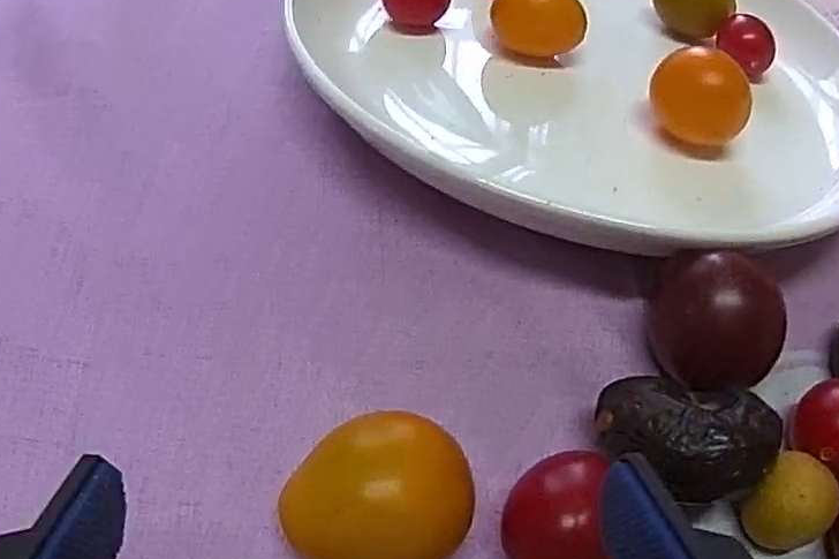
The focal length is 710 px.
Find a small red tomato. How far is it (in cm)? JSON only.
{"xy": [552, 508], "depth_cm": 14.0}
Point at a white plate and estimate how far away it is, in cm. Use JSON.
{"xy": [558, 149], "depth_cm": 24.2}
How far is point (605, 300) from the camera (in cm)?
20.6
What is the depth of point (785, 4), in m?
0.290
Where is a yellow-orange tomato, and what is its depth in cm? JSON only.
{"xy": [379, 503], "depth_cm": 13.6}
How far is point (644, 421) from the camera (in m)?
0.148
